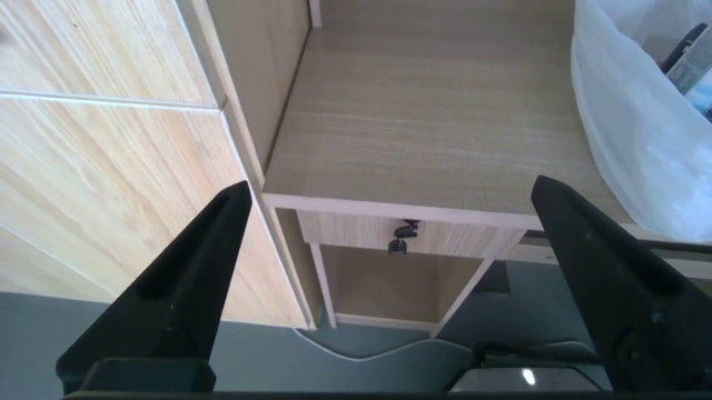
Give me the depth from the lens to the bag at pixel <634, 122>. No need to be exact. Roughly 14in.
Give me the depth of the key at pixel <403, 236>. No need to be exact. Roughly 17in.
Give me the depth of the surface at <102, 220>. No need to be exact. Roughly 21in.
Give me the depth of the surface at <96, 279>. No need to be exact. Roughly 30in.
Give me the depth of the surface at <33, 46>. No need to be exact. Roughly 11in.
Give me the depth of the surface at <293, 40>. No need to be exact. Roughly 19in.
